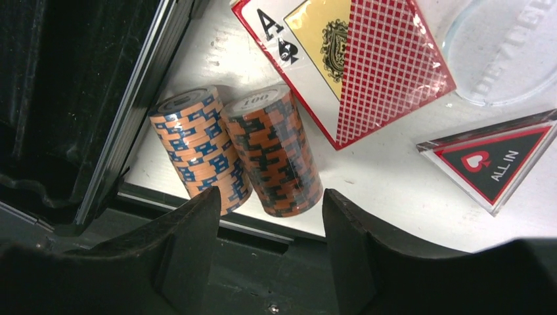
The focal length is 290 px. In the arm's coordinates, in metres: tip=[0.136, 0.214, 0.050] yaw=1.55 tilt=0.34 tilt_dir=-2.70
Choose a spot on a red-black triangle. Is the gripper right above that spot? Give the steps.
Red-black triangle: at (488, 160)
Going straight down, the gripper lands at: (272, 183)
Offset right in the image ≈ 0.121 m
Offset up in the image ≈ 0.008 m
Image right, in the arm's axes = (cos(yaw), sin(yaw)) = (cos(1.55), sin(1.55)) = (0.021, 1.000)
Image up, in the arm's axes = (-sin(yaw), cos(yaw)) = (-1.000, 0.021)
Move = offset right × image right + offset up × image up = 0.121 × (0.021, 1.000) + 0.008 × (-1.000, 0.021) = (-0.005, 0.121) m
New position = tip + move = (0.136, 0.214) + (-0.005, 0.121) = (0.131, 0.335) m
Distance to move = √((-0.005)² + 0.121²) = 0.121 m
Lined up (within 0.02 m)? 0.121 ≥ 0.02, so no
